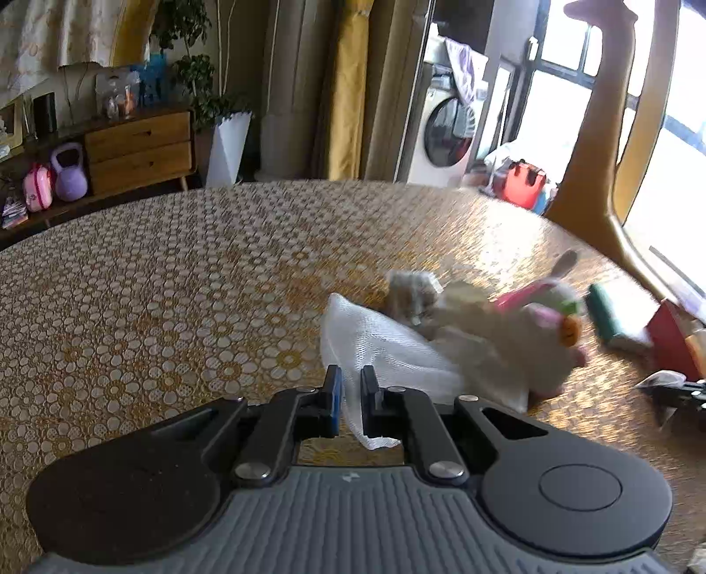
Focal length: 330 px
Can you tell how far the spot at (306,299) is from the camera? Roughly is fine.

~31cm

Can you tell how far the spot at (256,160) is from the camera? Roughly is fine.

~169cm

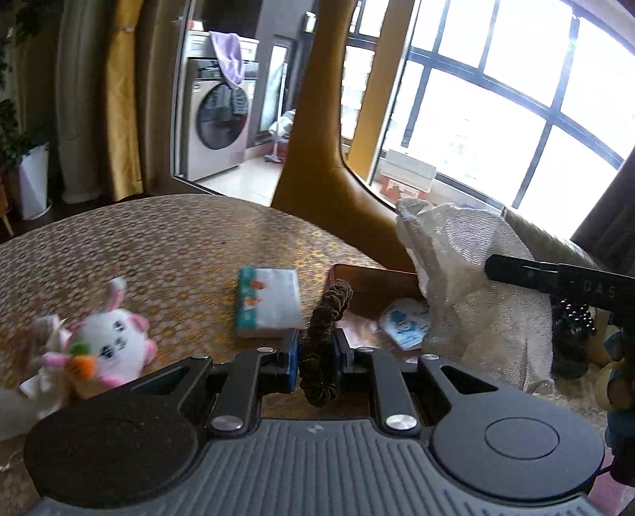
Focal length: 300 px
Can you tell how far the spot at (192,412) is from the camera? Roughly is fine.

~7cm

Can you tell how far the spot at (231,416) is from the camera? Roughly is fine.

~6cm

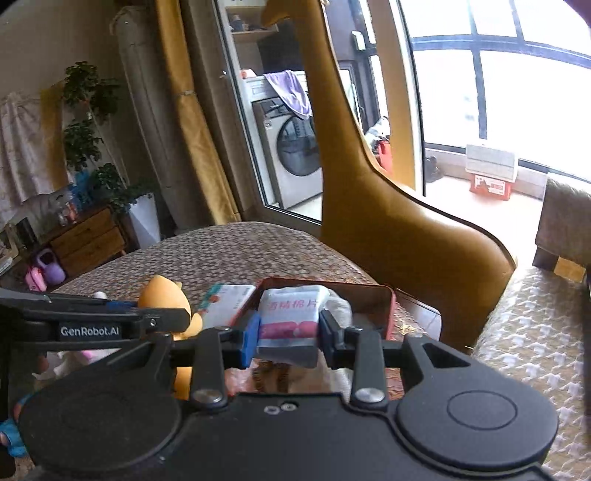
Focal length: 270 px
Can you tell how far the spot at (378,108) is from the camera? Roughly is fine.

~238cm

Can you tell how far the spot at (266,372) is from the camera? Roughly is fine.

~29cm

